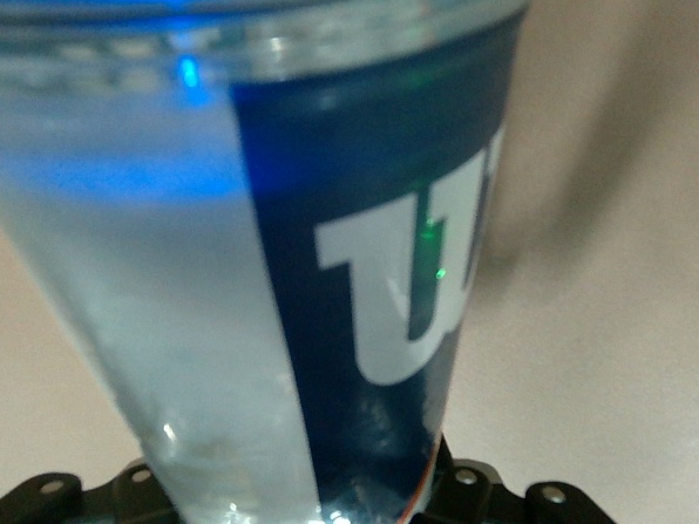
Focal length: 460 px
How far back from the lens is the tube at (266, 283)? 10.0cm
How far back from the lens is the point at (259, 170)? 10.5cm
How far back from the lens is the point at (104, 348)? 12.5cm
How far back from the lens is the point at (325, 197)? 10.7cm
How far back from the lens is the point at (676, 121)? 10.6cm
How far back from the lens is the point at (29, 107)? 10.3cm
